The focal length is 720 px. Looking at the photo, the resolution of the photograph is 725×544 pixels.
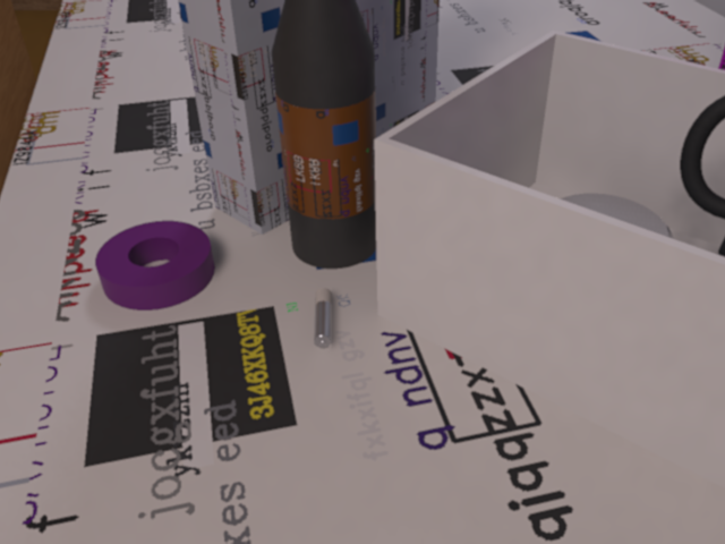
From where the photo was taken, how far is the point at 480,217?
35.4 cm

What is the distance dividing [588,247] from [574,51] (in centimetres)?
22.0

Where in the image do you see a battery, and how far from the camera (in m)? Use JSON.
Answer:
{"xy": [323, 319], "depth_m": 0.430}

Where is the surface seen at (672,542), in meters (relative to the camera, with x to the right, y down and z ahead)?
(0.139, 0.121, 0.320)

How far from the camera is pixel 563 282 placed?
13.43 inches

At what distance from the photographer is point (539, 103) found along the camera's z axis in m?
0.511

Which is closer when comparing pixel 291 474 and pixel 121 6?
pixel 291 474

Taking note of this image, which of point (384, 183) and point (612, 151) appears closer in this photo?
point (384, 183)

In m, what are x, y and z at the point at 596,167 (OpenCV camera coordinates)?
(0.170, -0.076, 0.520)

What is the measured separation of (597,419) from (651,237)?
11.7 cm

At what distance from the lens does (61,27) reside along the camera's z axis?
864 millimetres

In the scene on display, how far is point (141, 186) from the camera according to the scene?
575 millimetres

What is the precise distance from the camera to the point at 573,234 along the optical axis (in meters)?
0.323

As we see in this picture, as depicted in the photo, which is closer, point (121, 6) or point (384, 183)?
point (384, 183)

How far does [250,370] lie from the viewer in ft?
1.356

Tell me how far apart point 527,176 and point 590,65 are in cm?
9.4

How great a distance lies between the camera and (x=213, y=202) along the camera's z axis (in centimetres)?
55.4

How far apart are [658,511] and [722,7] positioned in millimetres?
793
